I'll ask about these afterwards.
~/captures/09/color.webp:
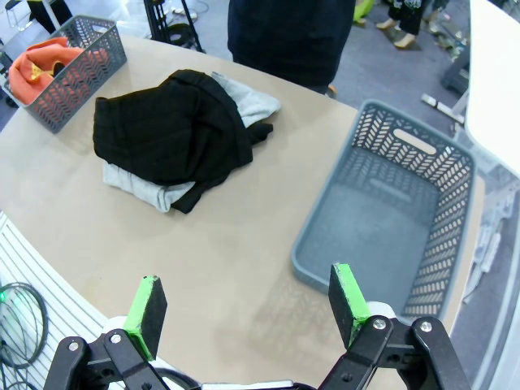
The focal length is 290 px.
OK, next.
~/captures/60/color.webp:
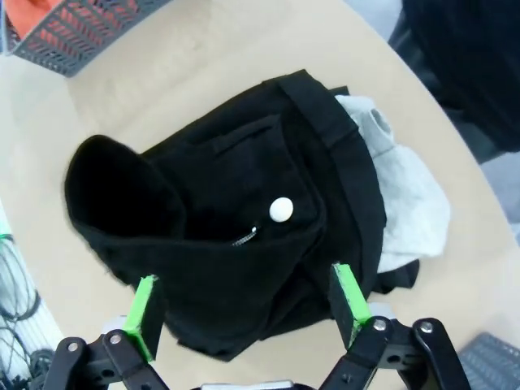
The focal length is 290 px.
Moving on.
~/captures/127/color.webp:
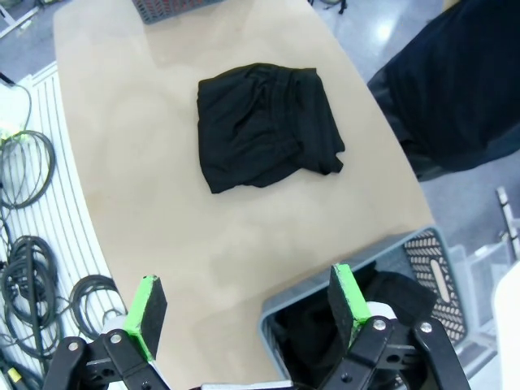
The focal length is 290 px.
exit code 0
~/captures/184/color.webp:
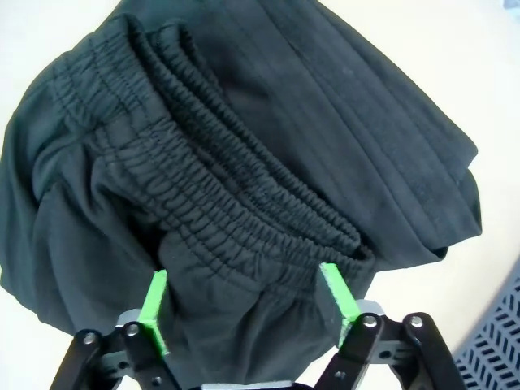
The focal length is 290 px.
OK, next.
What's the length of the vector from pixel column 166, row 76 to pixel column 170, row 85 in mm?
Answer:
4 mm
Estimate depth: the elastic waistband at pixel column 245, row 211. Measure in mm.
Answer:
120 mm
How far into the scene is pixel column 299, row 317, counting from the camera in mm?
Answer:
144 mm
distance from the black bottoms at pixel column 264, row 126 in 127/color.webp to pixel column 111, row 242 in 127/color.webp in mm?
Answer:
339 mm
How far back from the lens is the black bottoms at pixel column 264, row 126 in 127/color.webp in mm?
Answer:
482 mm
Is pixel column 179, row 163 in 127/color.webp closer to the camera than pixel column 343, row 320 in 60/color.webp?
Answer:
No
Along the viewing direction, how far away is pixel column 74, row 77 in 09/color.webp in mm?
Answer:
549 mm
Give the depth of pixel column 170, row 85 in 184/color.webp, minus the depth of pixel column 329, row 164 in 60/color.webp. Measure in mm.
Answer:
-120 mm
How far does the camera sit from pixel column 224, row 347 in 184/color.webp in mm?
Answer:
139 mm
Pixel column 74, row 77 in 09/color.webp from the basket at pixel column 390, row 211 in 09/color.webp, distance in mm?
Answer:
733 mm
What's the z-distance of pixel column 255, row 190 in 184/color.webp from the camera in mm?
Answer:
123 mm
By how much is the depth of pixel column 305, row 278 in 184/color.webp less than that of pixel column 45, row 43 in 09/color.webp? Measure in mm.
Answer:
390 mm
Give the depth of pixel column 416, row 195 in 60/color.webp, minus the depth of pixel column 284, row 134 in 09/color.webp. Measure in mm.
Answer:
-320 mm
